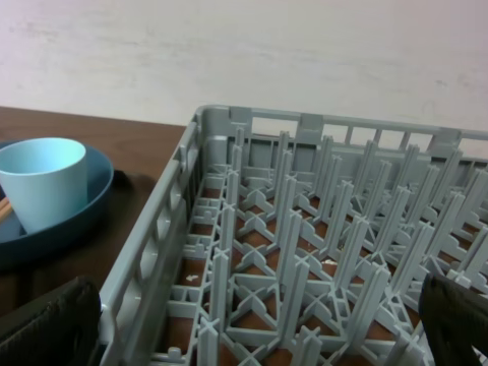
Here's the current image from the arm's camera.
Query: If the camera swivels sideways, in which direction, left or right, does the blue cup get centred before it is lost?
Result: left
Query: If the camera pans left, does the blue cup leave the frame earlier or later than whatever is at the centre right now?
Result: later
